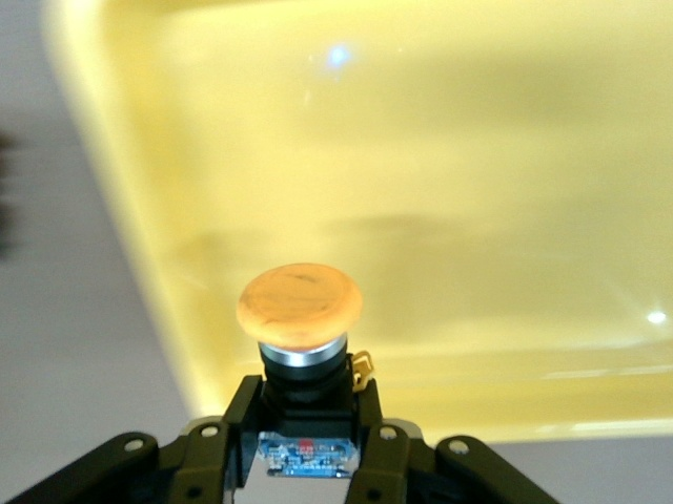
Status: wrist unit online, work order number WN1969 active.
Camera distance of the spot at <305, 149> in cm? 18.8 cm.
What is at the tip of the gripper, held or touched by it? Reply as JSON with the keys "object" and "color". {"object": "rounded, disc-shaped item", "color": "orange"}
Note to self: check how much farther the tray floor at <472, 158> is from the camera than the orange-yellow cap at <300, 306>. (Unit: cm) 6.5 cm.
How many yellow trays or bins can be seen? Just one
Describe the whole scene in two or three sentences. A black gripper with a visible blue circuit board reaches in from the bottom of the view, with a rounded orange piece at its tip. Behind it is a large, shiny yellow tray or bin, slightly blurred. The tray sits against a plain grey surface.
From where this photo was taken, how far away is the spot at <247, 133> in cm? 18.5 cm.
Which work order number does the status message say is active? The active work order number is WN1969.
